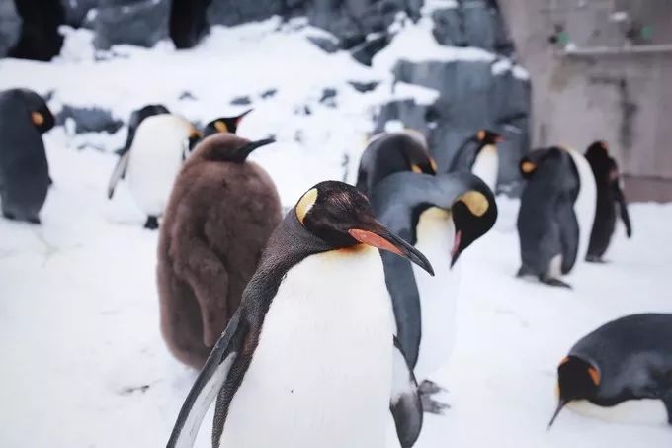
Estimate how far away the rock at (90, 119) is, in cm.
281.8
